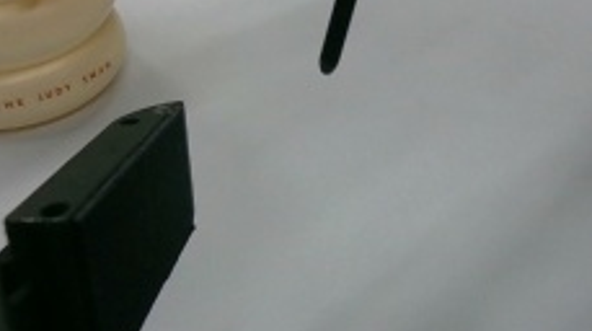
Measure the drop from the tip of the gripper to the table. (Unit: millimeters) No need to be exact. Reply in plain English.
The fingertips are 118 mm off the table.
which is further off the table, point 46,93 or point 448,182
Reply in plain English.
Of point 46,93 and point 448,182, point 46,93 is higher.
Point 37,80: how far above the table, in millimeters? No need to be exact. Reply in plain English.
Measured up from the table, point 37,80 is at 30 mm.
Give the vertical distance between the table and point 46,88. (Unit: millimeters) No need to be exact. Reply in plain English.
Point 46,88 is 25 mm above the table.
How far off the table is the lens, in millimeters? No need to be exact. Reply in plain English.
The lens's height over the table is 194 mm.
